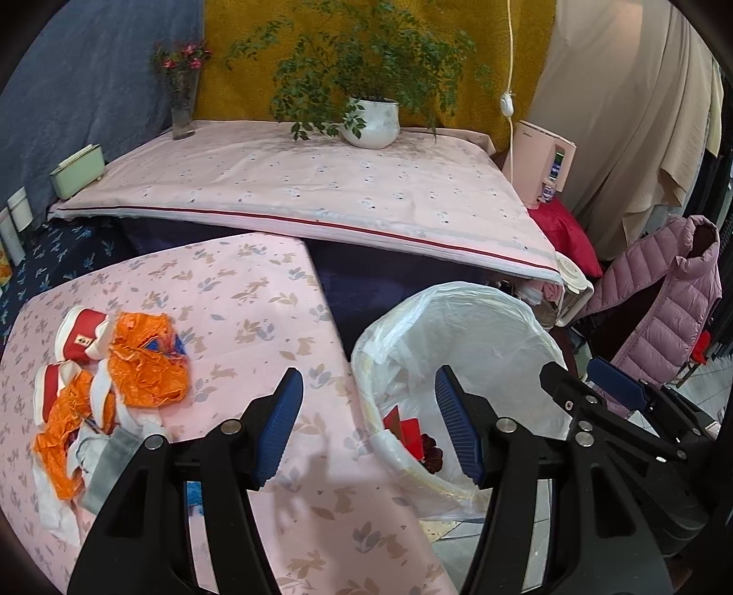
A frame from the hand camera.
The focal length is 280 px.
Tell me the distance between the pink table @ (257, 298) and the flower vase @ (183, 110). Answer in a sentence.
I get 0.998 m.
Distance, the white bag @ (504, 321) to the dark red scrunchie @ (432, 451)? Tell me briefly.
Approximately 0.248 m.
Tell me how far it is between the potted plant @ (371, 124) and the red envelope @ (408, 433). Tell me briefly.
About 0.692 m, straight-line.
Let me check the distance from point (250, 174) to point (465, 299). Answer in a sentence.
It comes to 0.473 m.
